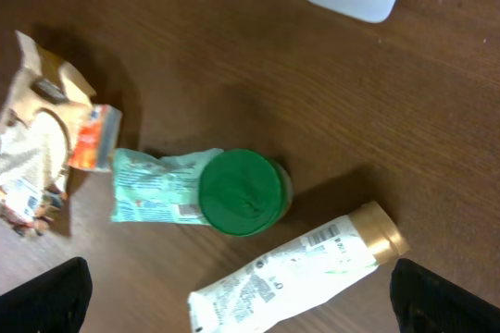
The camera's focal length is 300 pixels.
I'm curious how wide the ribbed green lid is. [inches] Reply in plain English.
The estimated width of the ribbed green lid is 2.6 inches.
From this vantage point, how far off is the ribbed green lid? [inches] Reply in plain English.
The ribbed green lid is at a depth of 8.9 inches.
